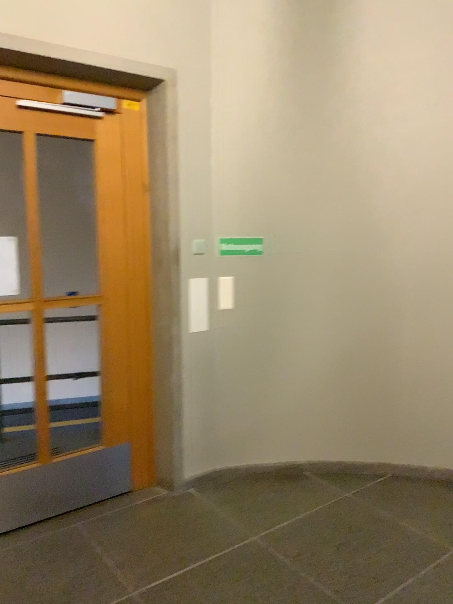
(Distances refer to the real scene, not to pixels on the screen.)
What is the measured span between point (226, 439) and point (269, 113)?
2.06 meters

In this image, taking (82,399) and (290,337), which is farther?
(82,399)

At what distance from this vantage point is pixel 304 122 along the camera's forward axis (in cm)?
308

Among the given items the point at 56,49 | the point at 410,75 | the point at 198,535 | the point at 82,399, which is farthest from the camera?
the point at 82,399

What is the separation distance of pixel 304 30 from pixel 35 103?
1.64m

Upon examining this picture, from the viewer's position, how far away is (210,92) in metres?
2.96

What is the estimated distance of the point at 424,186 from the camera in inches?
121

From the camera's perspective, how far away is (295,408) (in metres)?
3.30

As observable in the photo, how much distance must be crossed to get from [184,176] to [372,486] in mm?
2201

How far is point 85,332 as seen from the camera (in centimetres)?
407

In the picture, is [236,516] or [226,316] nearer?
[236,516]

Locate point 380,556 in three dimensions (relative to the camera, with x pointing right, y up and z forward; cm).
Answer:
(75, -127, 243)

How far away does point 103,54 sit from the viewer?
253 centimetres

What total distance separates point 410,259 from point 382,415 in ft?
3.37

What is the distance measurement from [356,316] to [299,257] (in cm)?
53

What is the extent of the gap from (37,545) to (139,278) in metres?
1.49

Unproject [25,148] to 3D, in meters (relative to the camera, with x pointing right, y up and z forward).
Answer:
(-1.00, 0.73, 2.51)

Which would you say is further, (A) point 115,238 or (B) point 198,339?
(B) point 198,339

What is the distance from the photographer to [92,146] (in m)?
2.78

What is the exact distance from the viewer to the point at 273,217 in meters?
3.13

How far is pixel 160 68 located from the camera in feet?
8.93

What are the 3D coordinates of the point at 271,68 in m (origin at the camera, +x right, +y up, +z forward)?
(0.28, 1.36, 3.02)

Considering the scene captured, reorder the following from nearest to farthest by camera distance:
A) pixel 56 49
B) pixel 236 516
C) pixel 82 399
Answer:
pixel 56 49, pixel 236 516, pixel 82 399
